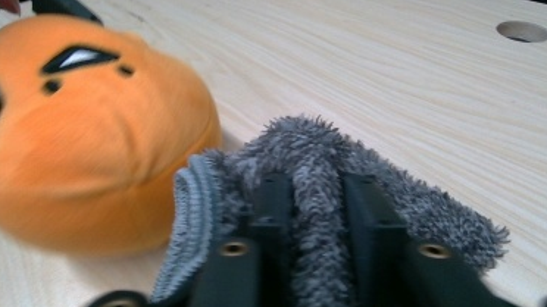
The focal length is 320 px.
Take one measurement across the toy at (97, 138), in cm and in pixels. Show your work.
True span ≈ 10.3 cm
Edge pixels: (97, 24), (97, 254)
Span in the image = 254 - 24 = 230 px
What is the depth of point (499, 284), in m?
0.161
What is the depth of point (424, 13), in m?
0.369
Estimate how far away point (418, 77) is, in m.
0.285
